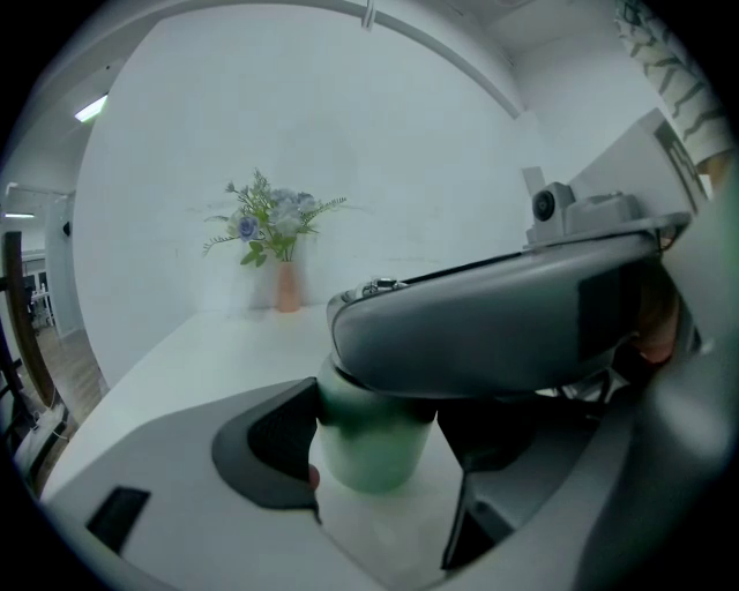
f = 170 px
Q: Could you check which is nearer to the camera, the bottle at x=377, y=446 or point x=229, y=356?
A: bottle at x=377, y=446
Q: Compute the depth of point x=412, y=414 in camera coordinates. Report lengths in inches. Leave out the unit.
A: 3.5
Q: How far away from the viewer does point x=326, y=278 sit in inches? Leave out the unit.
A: 19.4
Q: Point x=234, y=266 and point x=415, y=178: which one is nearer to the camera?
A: point x=234, y=266
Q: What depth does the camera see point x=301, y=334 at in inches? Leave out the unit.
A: 12.9
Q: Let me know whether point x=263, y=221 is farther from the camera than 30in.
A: No.
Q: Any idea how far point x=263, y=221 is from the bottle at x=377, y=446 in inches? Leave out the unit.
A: 15.8
